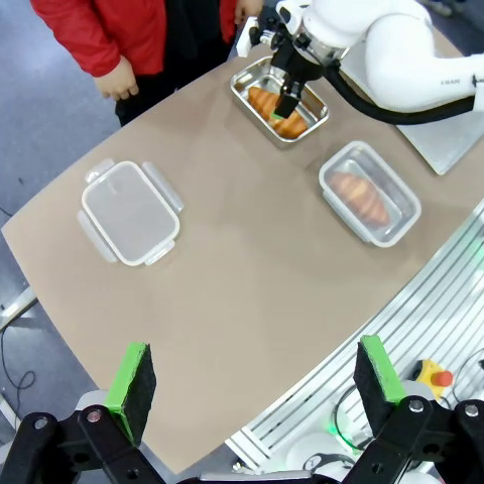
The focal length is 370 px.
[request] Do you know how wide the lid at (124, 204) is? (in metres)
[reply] 0.132 m
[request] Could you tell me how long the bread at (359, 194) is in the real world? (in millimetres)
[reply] 140 mm
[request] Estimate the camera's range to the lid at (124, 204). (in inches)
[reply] 25.6 in
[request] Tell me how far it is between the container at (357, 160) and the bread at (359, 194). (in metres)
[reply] 0.079 m
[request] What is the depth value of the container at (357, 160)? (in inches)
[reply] 27.4 in
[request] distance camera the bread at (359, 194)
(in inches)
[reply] 26.1 in
